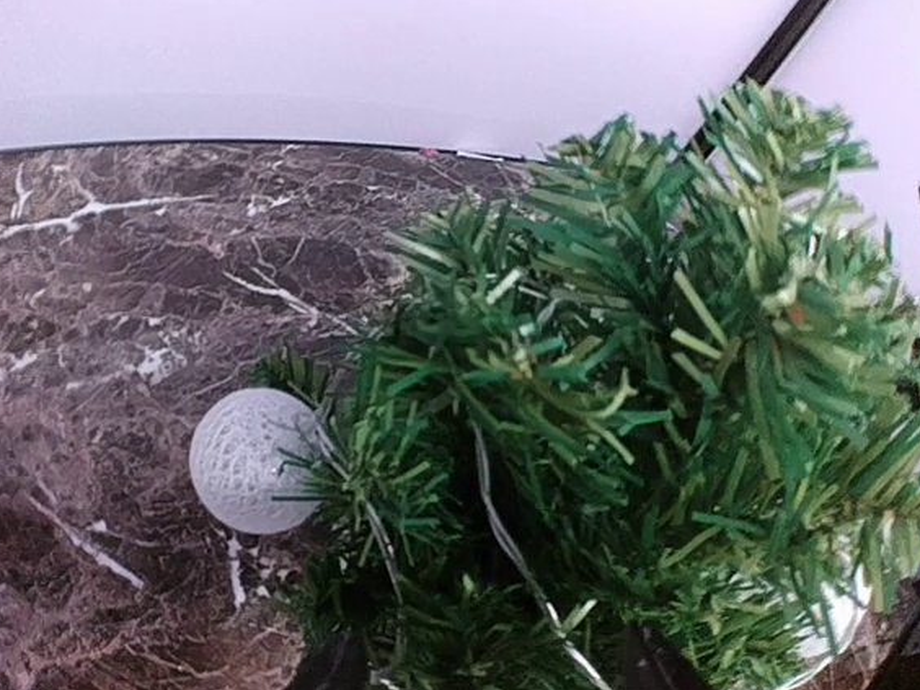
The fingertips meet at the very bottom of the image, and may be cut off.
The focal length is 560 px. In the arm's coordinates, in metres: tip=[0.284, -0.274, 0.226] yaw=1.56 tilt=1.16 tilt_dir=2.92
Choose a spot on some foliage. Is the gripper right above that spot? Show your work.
Foliage: at (628, 408)
Spot straight below the gripper: (468, 666)
Gap right in the image ≈ 0.013 m
Gap up in the image ≈ 0.039 m
Image right, in the arm's axes = (cos(yaw), sin(yaw)) = (cos(1.56), sin(1.56)) = (0.011, 1.000)
Image up, in the arm's axes = (-sin(yaw), cos(yaw)) = (-1.000, 0.011)
Move = gap right × image right + gap up × image up = 0.013 × (0.011, 1.000) + 0.039 × (-1.000, 0.011) = (-0.039, 0.013) m
Target = tip + move = (0.284, -0.274) + (-0.039, 0.013) = (0.245, -0.261) m
Length of the move = √((-0.039)² + 0.013²) = 0.041 m
Lined up (within 0.02 m)? 0.041 ≥ 0.02, so no
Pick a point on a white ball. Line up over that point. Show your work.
White ball: at (240, 465)
Spot straight below the gripper: (468, 666)
Gap right in the image ≈ -0.054 m
Gap up in the image ≈ 0.059 m
Image right, in the arm's axes = (cos(yaw), sin(yaw)) = (cos(1.56), sin(1.56)) = (0.011, 1.000)
Image up, in the arm's axes = (-sin(yaw), cos(yaw)) = (-1.000, 0.011)
Move = gap right × image right + gap up × image up = -0.054 × (0.011, 1.000) + 0.059 × (-1.000, 0.011) = (-0.060, -0.053) m
Target = tip + move = (0.284, -0.274) + (-0.060, -0.053) = (0.224, -0.327) m
Length of the move = √((-0.060)² + (-0.053)²) = 0.080 m
Already lined up (within 0.02 m)? 0.080 ≥ 0.02, so no
